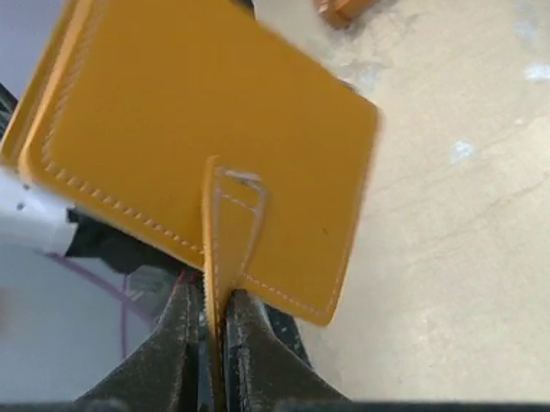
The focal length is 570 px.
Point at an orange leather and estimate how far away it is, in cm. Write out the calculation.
Position in the image: (160, 77)
Opposite edges: (53, 37), (358, 207)
Size in pixels = √((358 - 53)² + (207 - 37)²) = 349 px
Real size ≈ 9.3 cm
Distance from the camera = focal length · real size / size in pixels = 570 · 9.3 / 349 = 15.2 cm
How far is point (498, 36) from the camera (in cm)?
39.4
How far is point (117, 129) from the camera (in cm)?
13.4
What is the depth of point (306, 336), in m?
0.462
